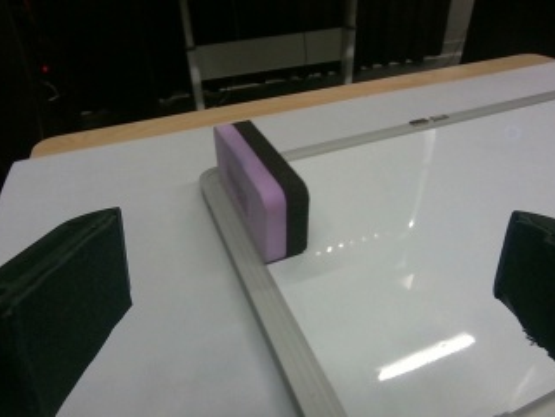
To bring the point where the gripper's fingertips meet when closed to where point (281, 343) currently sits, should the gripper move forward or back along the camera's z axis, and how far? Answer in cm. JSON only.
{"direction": "forward", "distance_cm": 7.5}

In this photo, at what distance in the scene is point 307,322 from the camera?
7.88 inches

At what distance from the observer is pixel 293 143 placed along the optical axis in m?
0.38

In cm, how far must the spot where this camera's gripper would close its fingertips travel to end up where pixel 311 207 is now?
16.6

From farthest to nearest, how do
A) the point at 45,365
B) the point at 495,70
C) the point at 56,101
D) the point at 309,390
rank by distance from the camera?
the point at 56,101 → the point at 495,70 → the point at 309,390 → the point at 45,365

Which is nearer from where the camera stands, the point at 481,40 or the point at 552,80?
the point at 552,80

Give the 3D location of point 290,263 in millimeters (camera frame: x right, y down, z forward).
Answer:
(8, 34, 235)

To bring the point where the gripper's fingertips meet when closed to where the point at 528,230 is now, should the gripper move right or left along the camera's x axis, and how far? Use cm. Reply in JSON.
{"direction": "right", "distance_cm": 4.4}

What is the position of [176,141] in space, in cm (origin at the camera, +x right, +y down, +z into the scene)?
(-10.6, -7.0, 39.2)

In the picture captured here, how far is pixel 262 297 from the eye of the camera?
0.21 meters

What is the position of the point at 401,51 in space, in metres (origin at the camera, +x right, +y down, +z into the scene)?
(0.799, -1.011, 2.418)

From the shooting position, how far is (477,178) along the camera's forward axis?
30.1cm

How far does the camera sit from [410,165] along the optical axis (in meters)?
0.32

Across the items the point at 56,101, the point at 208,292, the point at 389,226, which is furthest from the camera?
the point at 56,101

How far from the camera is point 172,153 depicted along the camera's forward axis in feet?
1.21

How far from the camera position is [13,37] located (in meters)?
1.14

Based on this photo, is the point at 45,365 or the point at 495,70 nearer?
the point at 45,365

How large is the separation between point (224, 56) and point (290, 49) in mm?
315

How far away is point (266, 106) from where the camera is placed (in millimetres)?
503

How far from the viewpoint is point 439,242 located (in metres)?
0.24

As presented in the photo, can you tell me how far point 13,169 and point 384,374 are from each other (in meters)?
0.38

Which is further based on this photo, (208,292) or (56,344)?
(208,292)

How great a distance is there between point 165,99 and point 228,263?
1936 millimetres

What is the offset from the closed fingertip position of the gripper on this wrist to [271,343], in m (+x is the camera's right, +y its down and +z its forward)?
(-0.012, 0.061, 0.077)

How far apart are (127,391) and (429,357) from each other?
0.15 m

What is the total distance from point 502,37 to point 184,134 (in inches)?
49.72

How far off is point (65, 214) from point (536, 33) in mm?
1326
